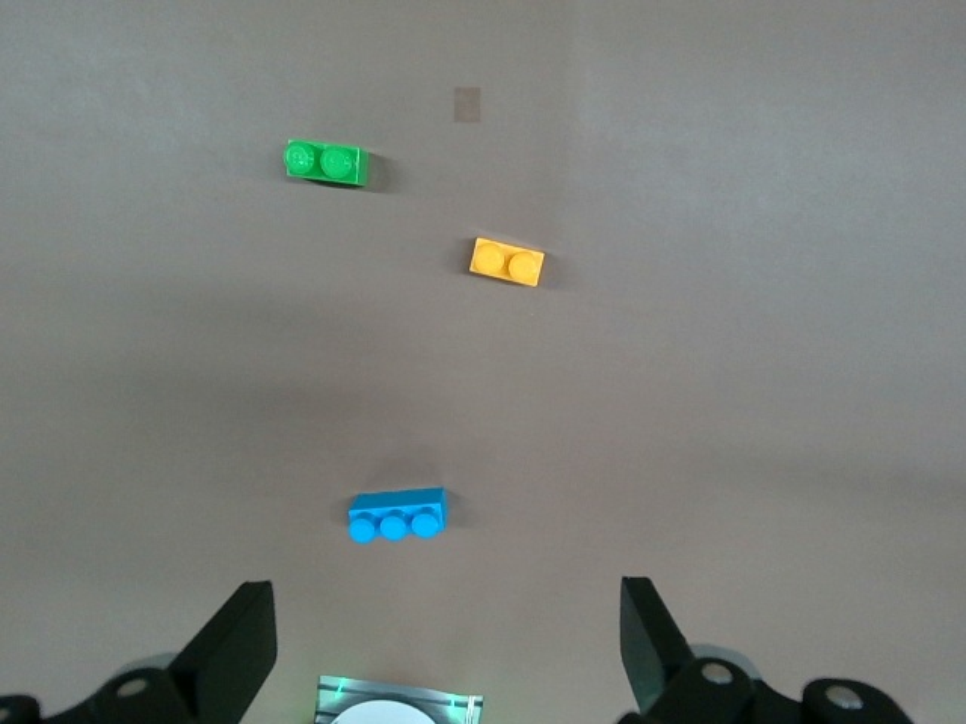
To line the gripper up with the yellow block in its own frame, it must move 13 centimeters up.
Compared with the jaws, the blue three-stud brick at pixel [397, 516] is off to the left.
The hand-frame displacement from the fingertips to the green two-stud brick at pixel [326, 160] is 13 centimeters left, 21 centimeters up and 35 centimeters forward.
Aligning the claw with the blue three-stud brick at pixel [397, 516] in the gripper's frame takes 8 centimeters left and 12 centimeters down.
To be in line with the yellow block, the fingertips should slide 3 centimeters right.
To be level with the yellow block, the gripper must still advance 38 centimeters.
